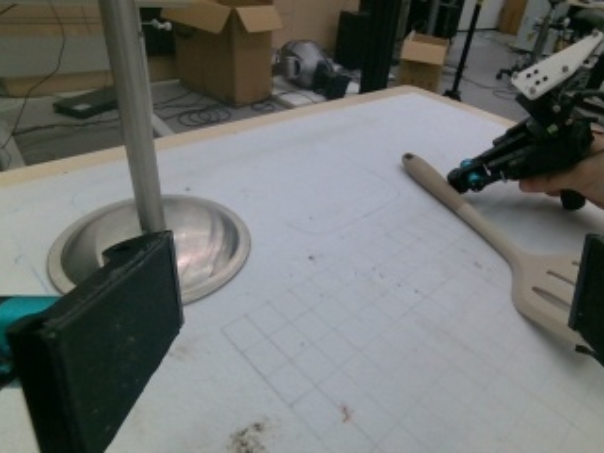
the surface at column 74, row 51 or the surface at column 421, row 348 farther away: surface at column 74, row 51
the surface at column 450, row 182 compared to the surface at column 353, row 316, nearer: surface at column 353, row 316
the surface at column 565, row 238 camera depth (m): 0.395
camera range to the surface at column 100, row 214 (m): 0.359
